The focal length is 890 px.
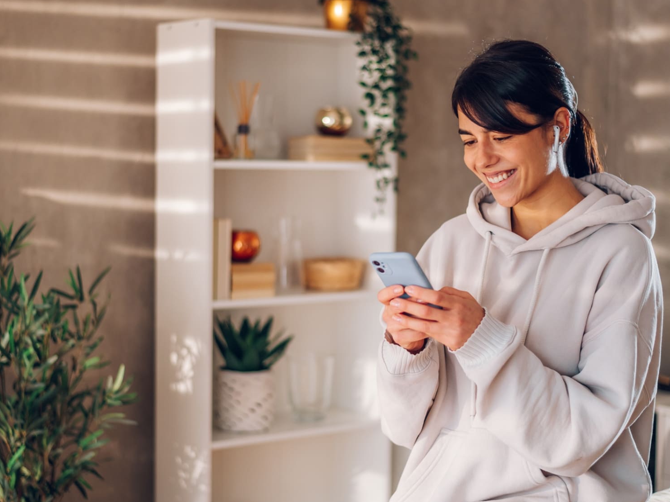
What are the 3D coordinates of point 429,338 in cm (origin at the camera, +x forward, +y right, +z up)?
(163, 17, -16)

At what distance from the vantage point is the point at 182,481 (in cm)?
281

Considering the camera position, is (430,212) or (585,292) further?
(430,212)

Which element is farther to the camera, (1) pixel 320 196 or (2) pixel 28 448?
(1) pixel 320 196

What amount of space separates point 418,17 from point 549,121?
2.02 meters

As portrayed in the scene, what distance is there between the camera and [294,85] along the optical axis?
3164 millimetres

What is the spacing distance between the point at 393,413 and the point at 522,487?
27 centimetres

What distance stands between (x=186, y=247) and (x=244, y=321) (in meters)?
0.32

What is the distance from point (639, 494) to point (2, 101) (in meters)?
2.10

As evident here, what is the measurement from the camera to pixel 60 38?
9.11ft

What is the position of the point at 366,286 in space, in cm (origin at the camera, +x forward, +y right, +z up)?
(316, 11, -13)

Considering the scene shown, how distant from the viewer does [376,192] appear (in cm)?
311

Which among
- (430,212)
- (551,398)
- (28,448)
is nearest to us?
(551,398)

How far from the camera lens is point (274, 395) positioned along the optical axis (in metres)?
3.09

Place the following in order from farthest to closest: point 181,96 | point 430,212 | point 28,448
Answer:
point 430,212 > point 181,96 > point 28,448

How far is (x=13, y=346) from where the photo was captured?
91.5 inches

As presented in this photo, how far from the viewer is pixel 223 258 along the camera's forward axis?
2772 millimetres

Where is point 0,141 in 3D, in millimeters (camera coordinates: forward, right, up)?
(2684, -1008, 330)

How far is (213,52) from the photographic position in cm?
265

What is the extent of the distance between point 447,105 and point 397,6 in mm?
438

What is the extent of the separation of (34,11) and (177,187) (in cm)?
69

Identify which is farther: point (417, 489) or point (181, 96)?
point (181, 96)

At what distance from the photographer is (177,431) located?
9.28 feet
